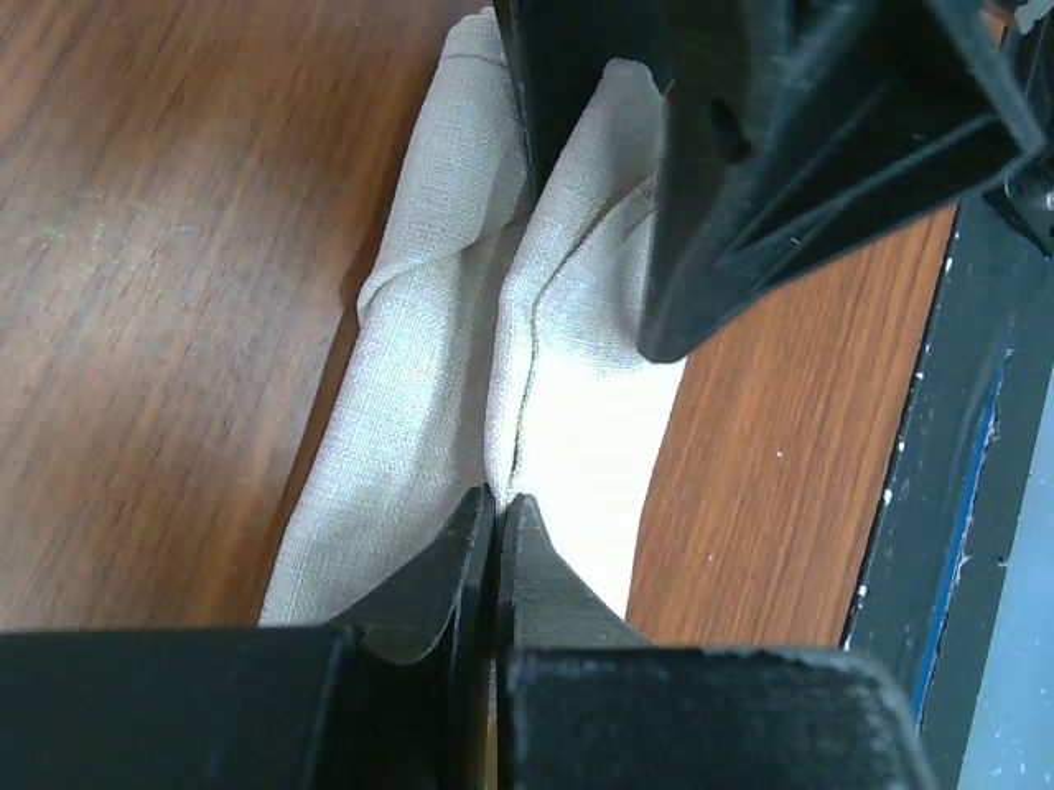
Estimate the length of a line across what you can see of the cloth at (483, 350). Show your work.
Physical size ≈ 8.6 cm
Opposite edges: (360, 312), (669, 409)
Apparent size = √((669 - 360)² + (409 - 312)²) = 324 px
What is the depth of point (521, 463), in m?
0.147
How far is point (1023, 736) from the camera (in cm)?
33.8
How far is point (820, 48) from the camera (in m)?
0.073
